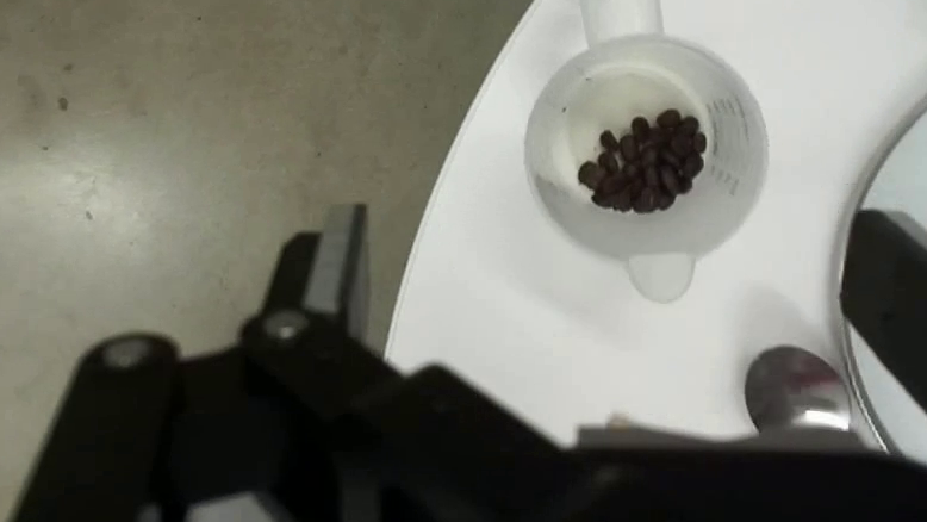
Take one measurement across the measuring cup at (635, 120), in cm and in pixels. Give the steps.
Real size ≈ 9.8 cm
Endpoints: (534, 191), (720, 61)
Size in the image = √((720 - 534)² + (191 - 61)²) = 227 px
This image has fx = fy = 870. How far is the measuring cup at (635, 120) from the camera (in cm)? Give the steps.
Depth = focal length × real size / size in the image = 870 × 9.8 / 227 = 37.6 cm
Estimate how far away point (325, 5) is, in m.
1.167
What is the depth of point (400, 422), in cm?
9.1
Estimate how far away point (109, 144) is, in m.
1.241
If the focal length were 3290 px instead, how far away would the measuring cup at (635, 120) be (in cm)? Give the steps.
Depth = focal length × real size / size in the image = 3290 × 9.8 / 227 = 142.0 cm
